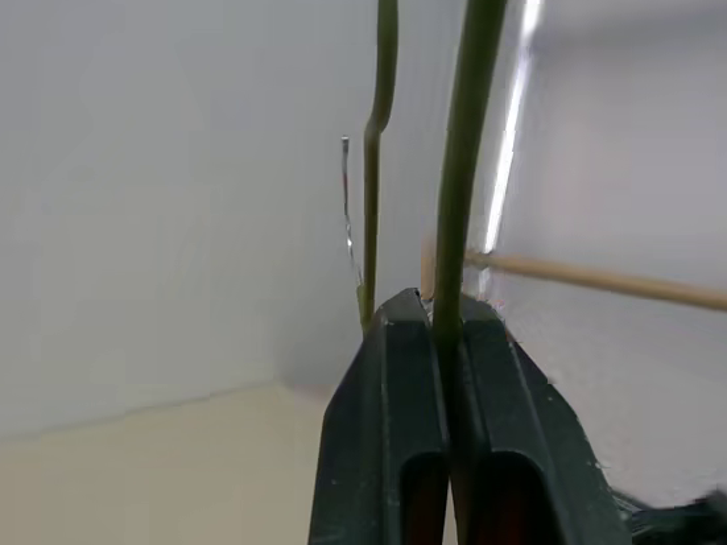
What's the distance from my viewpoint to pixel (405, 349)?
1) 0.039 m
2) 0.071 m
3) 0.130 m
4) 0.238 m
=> 2) 0.071 m
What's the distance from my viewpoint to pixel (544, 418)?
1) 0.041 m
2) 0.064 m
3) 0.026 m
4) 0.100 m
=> 2) 0.064 m
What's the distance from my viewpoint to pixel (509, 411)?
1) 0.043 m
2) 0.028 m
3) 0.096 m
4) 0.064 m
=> 4) 0.064 m
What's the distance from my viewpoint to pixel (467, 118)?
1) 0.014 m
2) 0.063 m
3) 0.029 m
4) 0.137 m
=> 2) 0.063 m
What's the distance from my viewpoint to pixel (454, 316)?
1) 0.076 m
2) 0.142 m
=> 1) 0.076 m
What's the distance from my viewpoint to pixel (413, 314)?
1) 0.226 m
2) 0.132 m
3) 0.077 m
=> 3) 0.077 m
